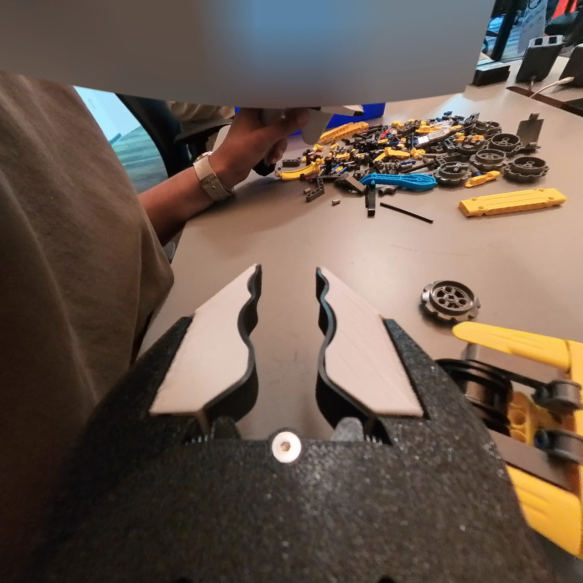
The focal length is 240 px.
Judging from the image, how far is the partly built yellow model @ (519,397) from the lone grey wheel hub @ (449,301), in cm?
9.9

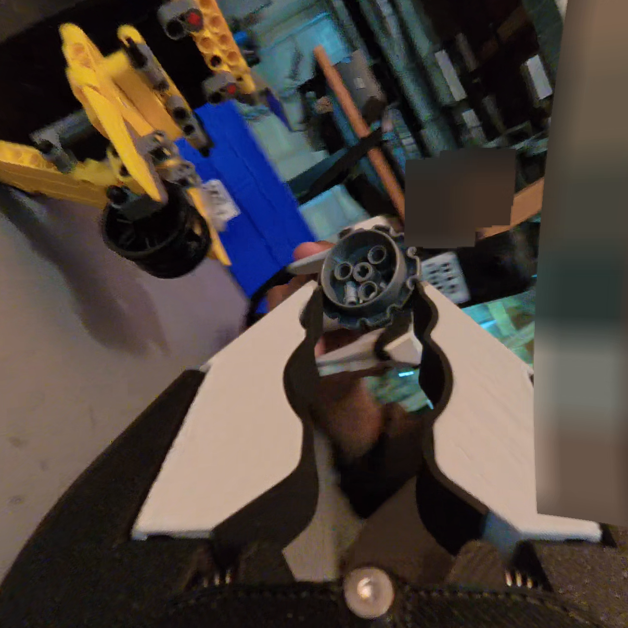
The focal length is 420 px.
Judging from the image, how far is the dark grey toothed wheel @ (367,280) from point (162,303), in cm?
18.1

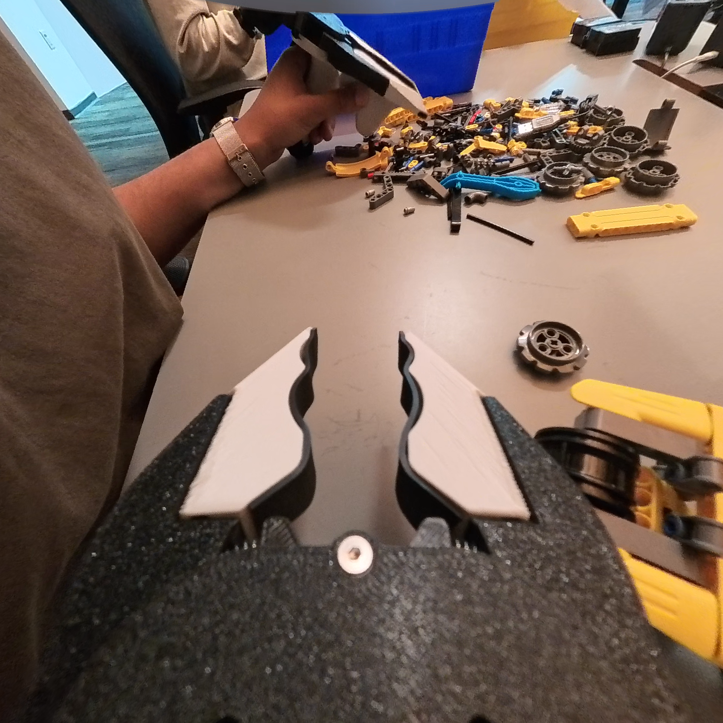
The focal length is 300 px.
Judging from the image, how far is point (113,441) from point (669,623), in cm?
24.3

